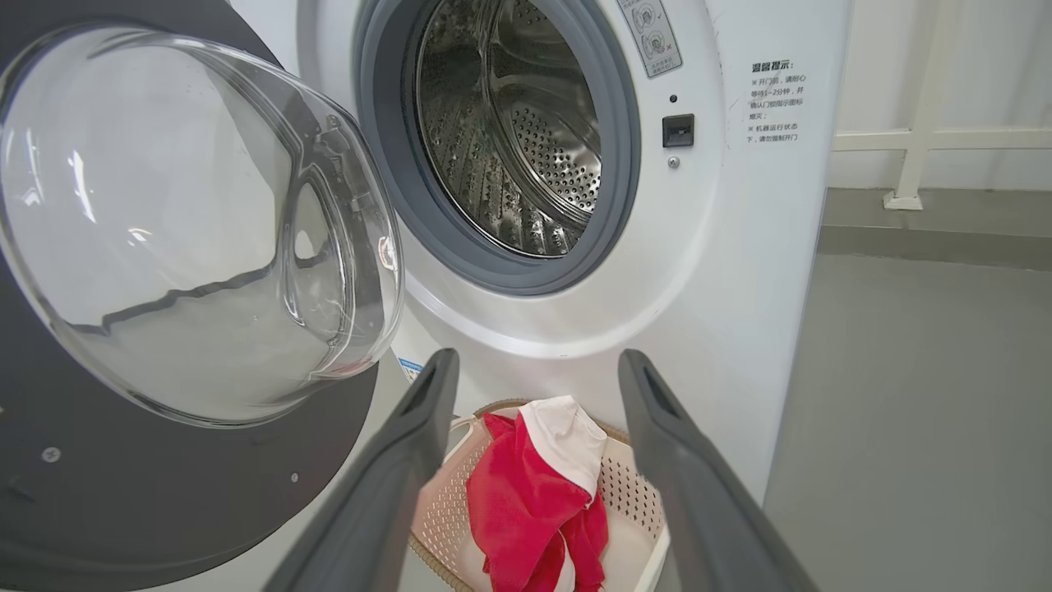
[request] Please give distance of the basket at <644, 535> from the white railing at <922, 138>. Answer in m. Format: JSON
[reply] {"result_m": 1.032}
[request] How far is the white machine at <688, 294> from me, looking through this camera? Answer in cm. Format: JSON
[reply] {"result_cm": 35.5}
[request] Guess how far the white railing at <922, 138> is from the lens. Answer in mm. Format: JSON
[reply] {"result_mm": 849}
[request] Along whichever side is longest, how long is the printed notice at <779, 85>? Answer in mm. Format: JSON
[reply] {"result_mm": 51}
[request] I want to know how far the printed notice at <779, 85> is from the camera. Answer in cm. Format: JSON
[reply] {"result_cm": 24.5}
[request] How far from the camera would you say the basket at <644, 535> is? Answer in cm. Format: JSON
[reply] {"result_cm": 49.8}
